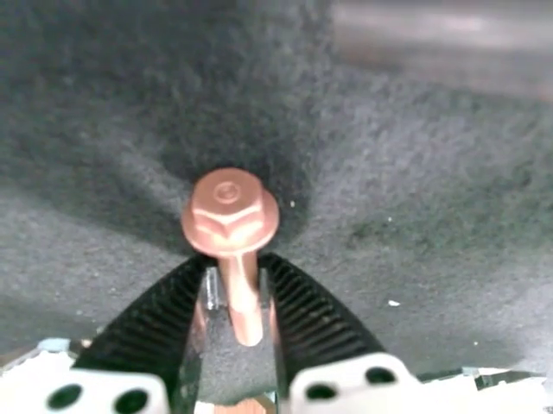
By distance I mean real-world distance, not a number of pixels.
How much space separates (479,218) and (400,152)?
0.134 feet

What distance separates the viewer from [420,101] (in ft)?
0.268

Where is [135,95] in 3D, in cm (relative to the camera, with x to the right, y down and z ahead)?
(-3.0, -2.3, 8.3)

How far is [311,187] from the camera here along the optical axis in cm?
10.5

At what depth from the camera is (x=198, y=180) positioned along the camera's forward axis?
0.341 feet

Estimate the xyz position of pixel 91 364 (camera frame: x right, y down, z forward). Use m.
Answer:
(-0.038, 0.033, 0.080)

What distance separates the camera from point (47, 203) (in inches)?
4.48

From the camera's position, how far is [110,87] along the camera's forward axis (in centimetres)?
8.1

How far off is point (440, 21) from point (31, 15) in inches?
2.87

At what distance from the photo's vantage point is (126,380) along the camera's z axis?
0.074m

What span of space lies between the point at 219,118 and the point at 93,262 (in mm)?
84

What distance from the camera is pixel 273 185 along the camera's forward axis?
0.105m

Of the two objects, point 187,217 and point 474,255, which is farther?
point 474,255

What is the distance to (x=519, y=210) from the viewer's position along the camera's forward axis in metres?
0.112

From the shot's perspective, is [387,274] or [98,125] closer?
[98,125]

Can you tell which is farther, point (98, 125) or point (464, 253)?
point (464, 253)

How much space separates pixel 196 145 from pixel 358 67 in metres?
0.041

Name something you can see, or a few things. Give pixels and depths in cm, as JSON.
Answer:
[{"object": "copper bolt", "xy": [230, 216], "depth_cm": 8.6}]
